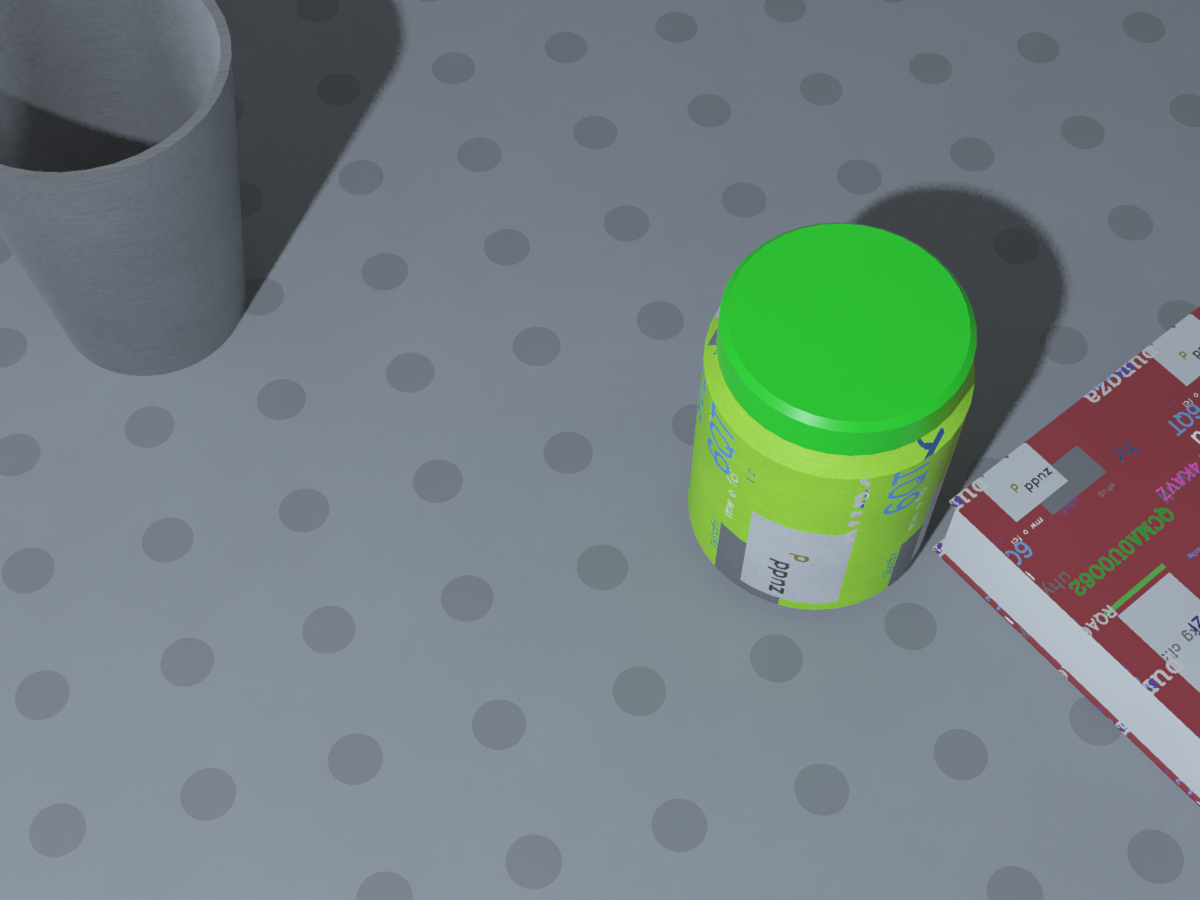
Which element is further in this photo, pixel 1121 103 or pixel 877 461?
pixel 1121 103

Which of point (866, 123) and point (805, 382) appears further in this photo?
point (866, 123)

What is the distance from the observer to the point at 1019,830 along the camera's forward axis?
50.1 centimetres

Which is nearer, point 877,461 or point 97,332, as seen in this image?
point 877,461

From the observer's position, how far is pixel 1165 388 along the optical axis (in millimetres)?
543

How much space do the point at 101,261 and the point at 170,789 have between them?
0.150 metres

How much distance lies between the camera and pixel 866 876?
0.494m

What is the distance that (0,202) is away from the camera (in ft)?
1.614

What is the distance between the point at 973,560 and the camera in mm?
534

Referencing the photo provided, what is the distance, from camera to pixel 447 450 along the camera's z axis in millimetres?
563

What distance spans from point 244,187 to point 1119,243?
0.298 metres

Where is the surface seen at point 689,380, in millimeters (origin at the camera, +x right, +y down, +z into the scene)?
(29, -22, 578)

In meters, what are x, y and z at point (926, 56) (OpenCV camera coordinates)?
(0.118, -0.142, 0.653)

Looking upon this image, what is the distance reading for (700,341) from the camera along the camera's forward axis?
586 mm

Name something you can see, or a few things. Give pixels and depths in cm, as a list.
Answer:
- jar (828, 413): 45.2 cm

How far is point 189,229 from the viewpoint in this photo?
0.517m

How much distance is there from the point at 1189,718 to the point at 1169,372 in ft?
0.372

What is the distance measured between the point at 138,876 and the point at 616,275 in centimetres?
24.3
